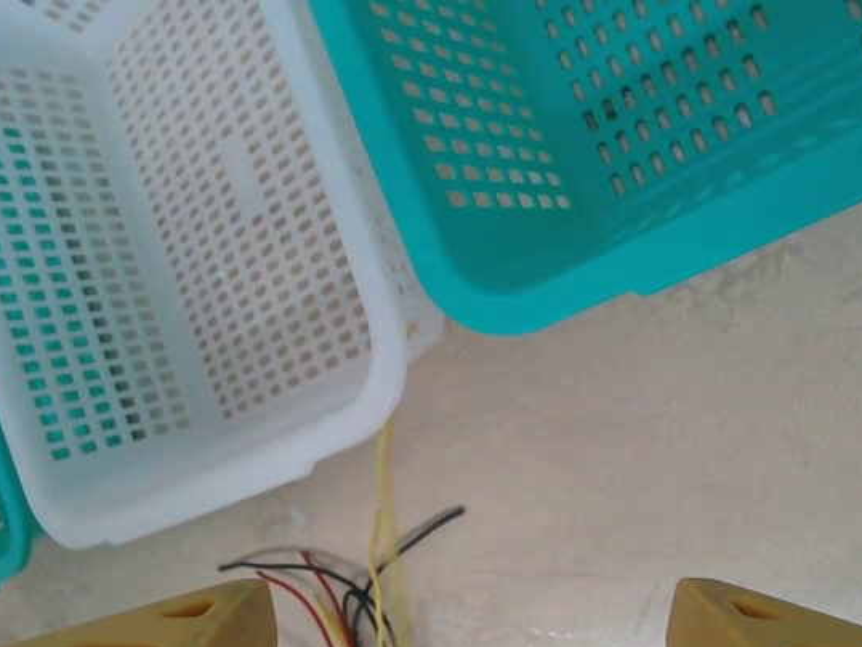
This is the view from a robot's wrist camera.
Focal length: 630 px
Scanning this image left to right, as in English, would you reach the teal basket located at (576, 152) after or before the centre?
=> after
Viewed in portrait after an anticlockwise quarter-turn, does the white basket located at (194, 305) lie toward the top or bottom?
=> bottom
